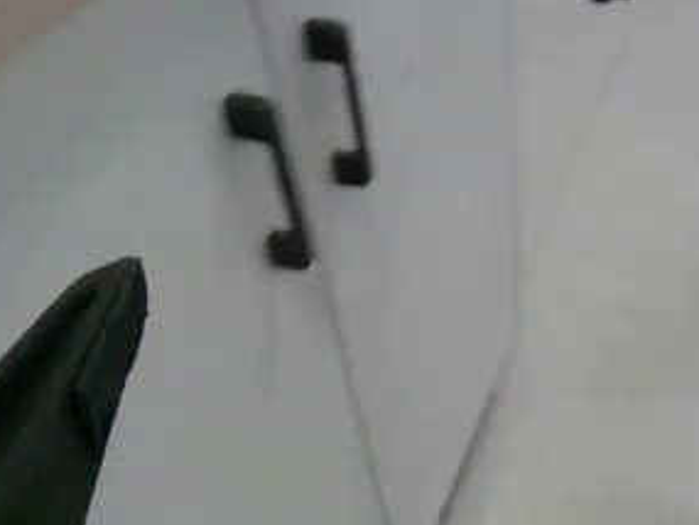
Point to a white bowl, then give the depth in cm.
white bowl not visible

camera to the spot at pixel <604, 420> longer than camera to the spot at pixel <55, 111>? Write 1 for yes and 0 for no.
1

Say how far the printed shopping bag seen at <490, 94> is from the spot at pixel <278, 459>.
not found

